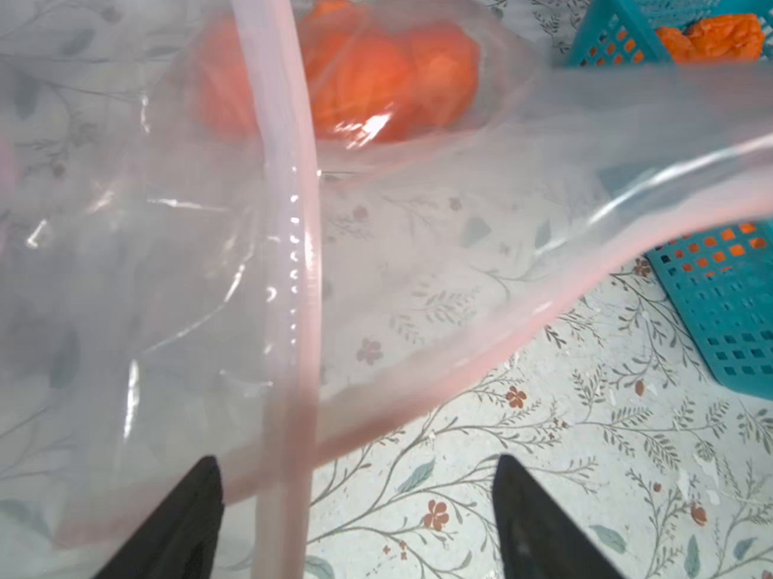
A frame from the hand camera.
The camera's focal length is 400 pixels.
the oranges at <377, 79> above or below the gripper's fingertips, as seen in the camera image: Above
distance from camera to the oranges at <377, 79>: 0.19 m
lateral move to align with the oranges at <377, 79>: Right by 0.01 m
